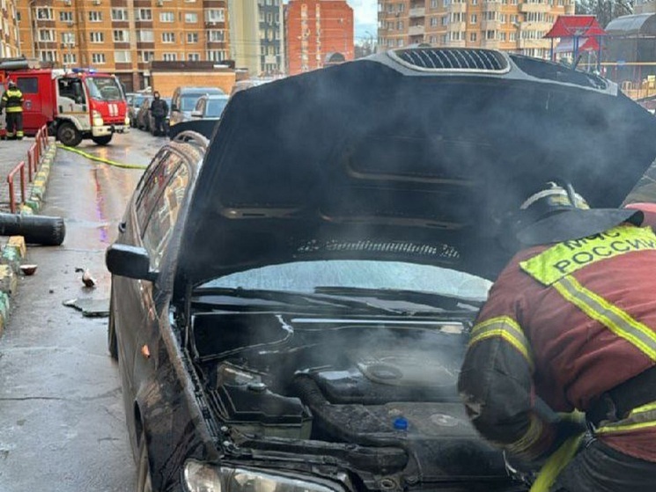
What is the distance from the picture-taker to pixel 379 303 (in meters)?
3.22

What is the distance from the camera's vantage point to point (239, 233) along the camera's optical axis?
116 inches

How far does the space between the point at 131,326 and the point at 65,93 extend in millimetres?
20465

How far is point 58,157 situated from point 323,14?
213 ft

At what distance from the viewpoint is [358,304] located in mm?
3176

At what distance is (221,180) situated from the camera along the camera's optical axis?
2694 millimetres

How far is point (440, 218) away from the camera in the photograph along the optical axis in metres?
3.07

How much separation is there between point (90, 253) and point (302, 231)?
6085 mm

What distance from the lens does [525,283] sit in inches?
70.7

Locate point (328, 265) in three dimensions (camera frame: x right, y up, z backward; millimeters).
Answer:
(0, -90, -3232)

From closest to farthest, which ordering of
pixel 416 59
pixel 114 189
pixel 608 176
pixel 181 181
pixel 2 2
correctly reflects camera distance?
pixel 416 59
pixel 608 176
pixel 181 181
pixel 114 189
pixel 2 2

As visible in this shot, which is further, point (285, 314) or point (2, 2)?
point (2, 2)

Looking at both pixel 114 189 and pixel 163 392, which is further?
pixel 114 189

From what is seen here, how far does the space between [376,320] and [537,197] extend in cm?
120

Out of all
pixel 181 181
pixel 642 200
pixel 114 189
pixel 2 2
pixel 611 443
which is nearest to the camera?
pixel 611 443

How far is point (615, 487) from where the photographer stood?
62.8 inches

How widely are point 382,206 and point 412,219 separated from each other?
165 mm

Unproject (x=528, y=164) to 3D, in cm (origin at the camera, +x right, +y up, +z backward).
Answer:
(78, 32, -273)

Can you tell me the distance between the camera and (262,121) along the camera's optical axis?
8.34 feet

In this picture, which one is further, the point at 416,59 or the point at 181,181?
the point at 181,181

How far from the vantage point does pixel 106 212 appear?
11.2 meters

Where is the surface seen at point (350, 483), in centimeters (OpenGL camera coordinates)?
(6, -68, -200)

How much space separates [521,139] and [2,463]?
3049 millimetres
